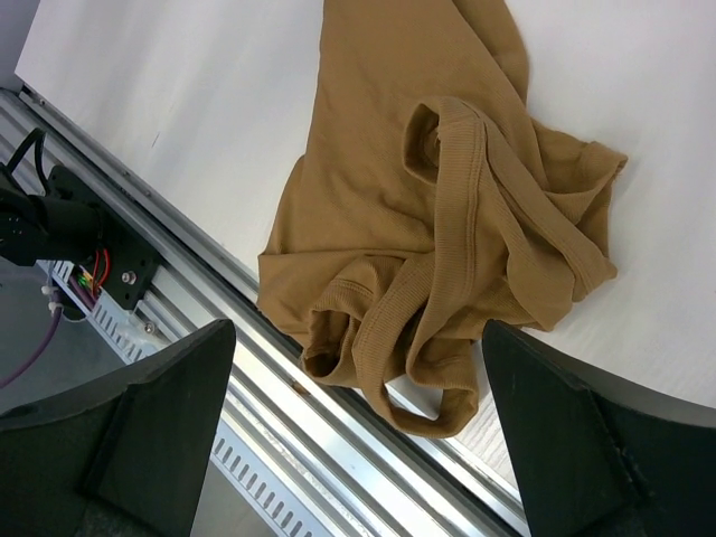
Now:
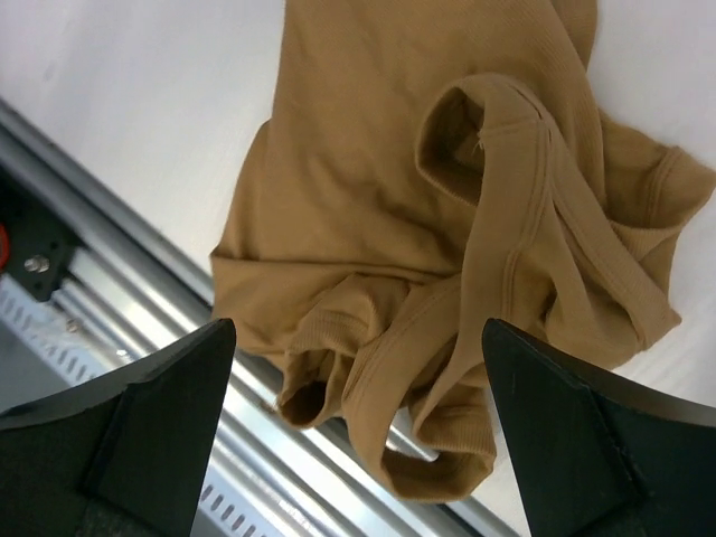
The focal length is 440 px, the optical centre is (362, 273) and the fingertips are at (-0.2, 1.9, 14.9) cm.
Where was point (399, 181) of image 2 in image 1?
[395, 184]
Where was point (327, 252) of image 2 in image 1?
[343, 241]
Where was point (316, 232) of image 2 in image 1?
[335, 227]
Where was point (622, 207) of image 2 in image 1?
[564, 189]
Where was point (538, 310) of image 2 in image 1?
[498, 262]
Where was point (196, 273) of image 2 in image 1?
[247, 277]
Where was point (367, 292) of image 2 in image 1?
[372, 264]
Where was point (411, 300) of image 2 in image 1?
[404, 267]
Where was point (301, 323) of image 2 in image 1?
[323, 293]
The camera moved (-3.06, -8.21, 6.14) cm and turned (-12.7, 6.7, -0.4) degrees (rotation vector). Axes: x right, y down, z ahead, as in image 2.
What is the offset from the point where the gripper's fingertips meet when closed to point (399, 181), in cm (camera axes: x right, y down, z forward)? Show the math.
Same point in image 1: (395, 184)
Lens distortion: small
Corrected for the turn = (395, 184) rotated by (12.7, -6.7, 0.4) degrees = (345, 76)
Parallax in y = 76 − 181 = -105 px
Pixels from centre = 76 − 273 = -197 px
Depth = (focal length × move down − pixels from centre × move ahead) / parallax = (440 × (-8.21) − (-197) × 6.14) / (-105) = (-3612.4 − (-1209.58)) / (-105) = -2402.82 / (-105) = 22.9 cm
Right of the camera = (x − centre x) × depth / focal length = (399 − 362) × 22.9 / 440 = 1.9 cm
Down from the camera = (y − centre y) × depth / focal length = (181 − 273) × 22.9 / 440 = -4.8 cm
From the fingertips = (right, down, depth) − fingertips = (1.9, -4.8, 22.9) − (-0.2, 1.9, 14.9) = (2.1, -6.7, 8.0) cm
Between the fingers? no
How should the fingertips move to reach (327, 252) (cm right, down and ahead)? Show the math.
Same point in image 1: (343, 241)
Lens distortion: small
Corrected for the turn = (343, 241) rotated by (12.7, -6.7, 0.4) degrees = (289, 138)
Parallax in y = 138 − 252 = -114 px
Pixels from centre = 138 − 273 = -135 px
Depth = (focal length × move down − pixels from centre × move ahead) / parallax = (440 × (-8.21) − (-135) × 6.14) / (-114) = (-3612.4 − (-828.9)) / (-114) = -2783.5 / (-114) = 24.4 cm
Right of the camera = (x − centre x) × depth / focal length = (327 − 362) × 24.4 / 440 = -1.9 cm
Down from the camera = (y − centre y) × depth / focal length = (252 − 273) × 24.4 / 440 = -1.2 cm
From the fingertips = (right, down, depth) − fingertips = (-1.9, -1.2, 24.4) − (-0.2, 1.9, 14.9) = (-1.7, -3.1, 9.5) cm
Between the fingers? no
